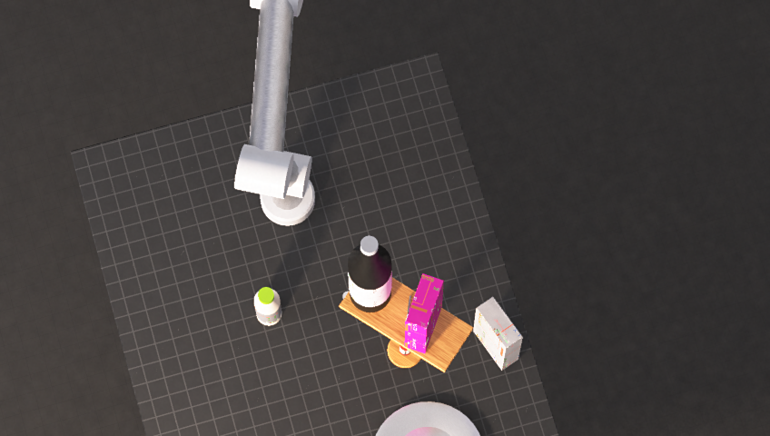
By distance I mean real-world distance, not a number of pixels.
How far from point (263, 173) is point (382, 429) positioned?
2.076 feet

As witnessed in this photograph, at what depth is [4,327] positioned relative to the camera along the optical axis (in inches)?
217.43

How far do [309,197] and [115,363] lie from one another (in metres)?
0.91

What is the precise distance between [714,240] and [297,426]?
4.300 ft

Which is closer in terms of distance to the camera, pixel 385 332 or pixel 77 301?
pixel 385 332

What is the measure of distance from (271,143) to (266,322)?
510 millimetres

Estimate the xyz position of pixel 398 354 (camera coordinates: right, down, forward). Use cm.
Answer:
(2.5, 25.8, 472.2)

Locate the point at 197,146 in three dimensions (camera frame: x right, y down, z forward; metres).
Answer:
(-0.364, -0.138, 4.854)

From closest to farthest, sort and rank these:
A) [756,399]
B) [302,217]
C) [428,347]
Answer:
[428,347], [302,217], [756,399]

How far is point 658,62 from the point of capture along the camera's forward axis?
570.6 centimetres

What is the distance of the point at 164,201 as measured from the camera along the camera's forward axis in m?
4.82

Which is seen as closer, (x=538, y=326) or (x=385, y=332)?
(x=385, y=332)

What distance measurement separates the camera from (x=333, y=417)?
15.400ft

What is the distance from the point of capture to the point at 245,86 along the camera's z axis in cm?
569.0

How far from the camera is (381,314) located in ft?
14.75

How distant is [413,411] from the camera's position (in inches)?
184.39

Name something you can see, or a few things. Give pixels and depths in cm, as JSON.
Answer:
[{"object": "box", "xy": [423, 313], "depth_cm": 431.3}]

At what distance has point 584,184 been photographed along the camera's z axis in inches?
221.22
